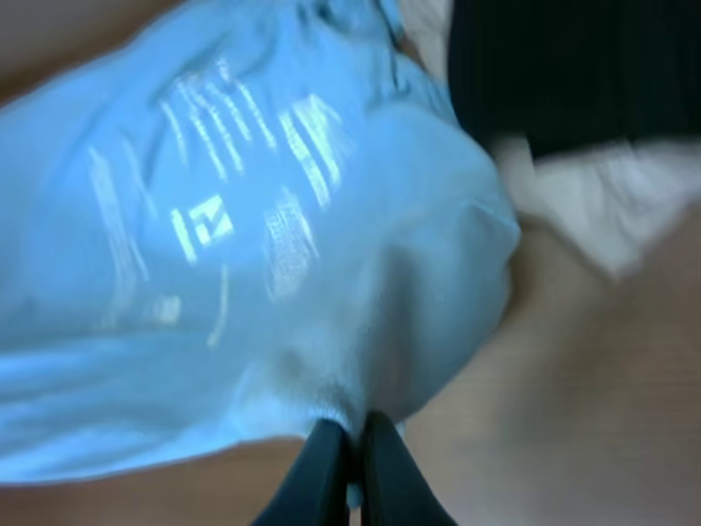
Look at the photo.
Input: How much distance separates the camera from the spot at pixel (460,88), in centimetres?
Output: Approximately 27.6 centimetres
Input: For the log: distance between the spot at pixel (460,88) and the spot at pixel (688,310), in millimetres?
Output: Approximately 216 millimetres
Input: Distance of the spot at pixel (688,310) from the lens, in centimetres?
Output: Approximately 31.7 centimetres
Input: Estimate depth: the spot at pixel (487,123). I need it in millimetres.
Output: Approximately 266 millimetres
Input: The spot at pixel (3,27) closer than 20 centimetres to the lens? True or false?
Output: False
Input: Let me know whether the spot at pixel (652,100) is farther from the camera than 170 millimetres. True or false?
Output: True
